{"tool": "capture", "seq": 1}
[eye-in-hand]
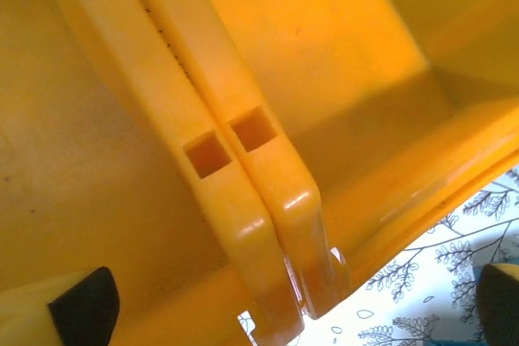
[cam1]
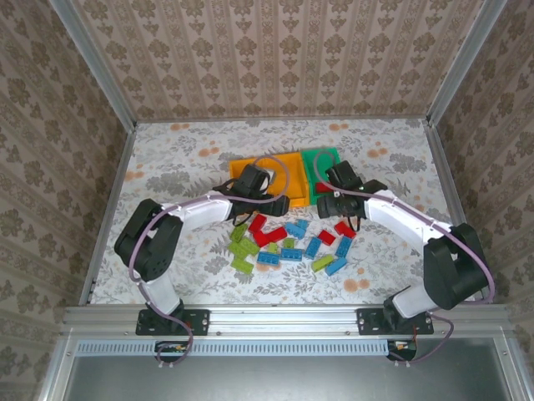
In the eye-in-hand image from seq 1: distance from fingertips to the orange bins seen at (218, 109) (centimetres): 5
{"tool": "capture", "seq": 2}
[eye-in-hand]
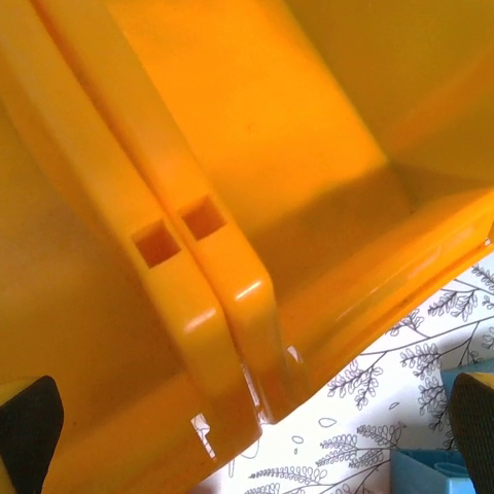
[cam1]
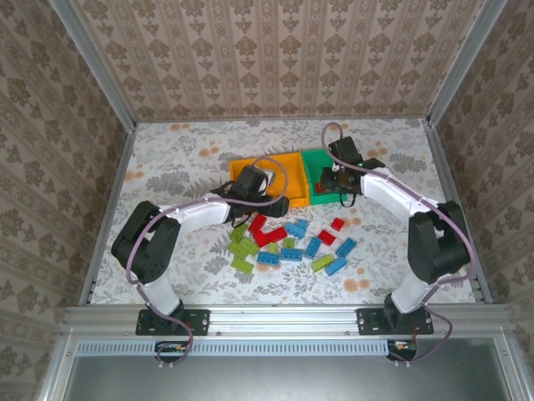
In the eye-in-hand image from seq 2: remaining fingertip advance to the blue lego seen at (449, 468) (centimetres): 2
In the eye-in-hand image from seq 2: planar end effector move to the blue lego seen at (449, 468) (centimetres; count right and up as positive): (7, -6)
